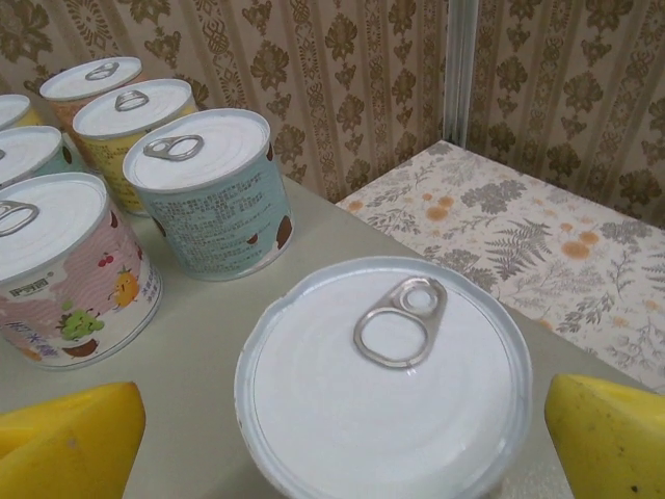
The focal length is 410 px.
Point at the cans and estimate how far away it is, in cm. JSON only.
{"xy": [52, 260], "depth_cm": 15.7}
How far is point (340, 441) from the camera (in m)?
0.091
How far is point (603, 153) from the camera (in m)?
0.732
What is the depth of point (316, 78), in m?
0.680
